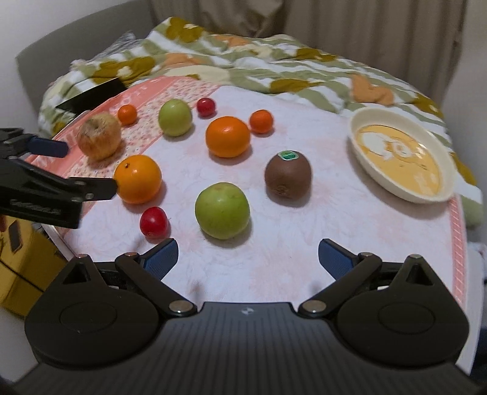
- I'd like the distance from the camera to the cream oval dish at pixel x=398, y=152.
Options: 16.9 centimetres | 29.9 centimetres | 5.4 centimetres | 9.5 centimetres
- 29.9 centimetres
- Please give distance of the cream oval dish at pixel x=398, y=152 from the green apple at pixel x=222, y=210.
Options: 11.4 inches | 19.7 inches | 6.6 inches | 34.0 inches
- 11.4 inches
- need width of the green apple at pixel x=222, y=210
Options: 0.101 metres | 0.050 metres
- 0.050 metres
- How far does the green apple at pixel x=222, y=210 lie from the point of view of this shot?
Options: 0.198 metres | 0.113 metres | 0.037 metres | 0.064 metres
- 0.198 metres
